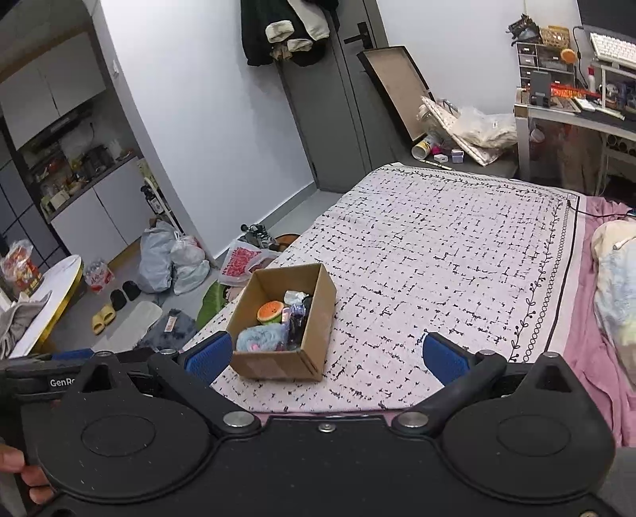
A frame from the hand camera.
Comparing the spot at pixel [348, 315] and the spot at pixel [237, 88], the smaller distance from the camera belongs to the spot at pixel [348, 315].
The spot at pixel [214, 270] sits 163 cm from the camera.
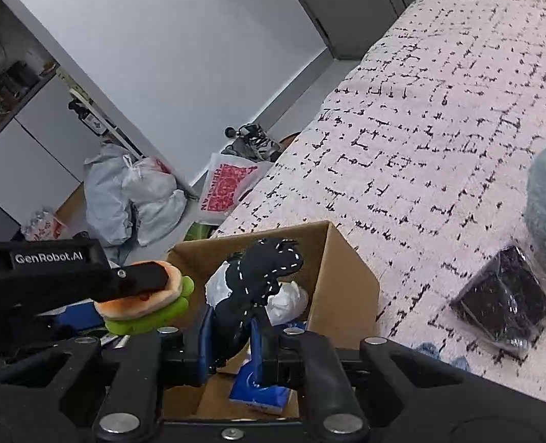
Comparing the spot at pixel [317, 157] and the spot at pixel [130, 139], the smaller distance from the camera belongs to the spot at pixel [317, 157].
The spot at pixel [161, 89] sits 125 cm from the camera.
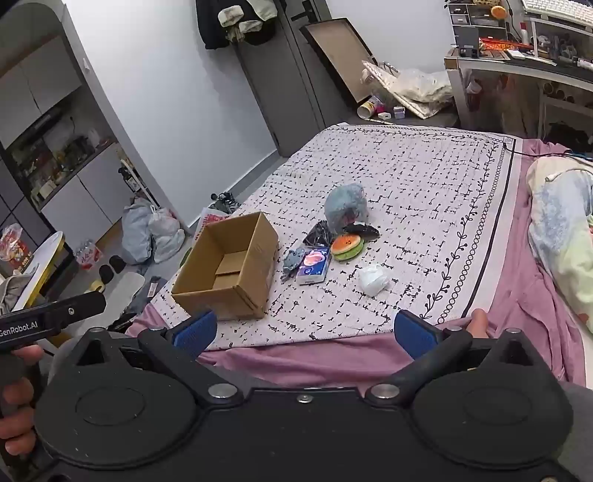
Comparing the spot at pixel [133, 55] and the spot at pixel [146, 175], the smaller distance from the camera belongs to the spot at pixel [133, 55].
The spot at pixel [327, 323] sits 41 cm from the camera.
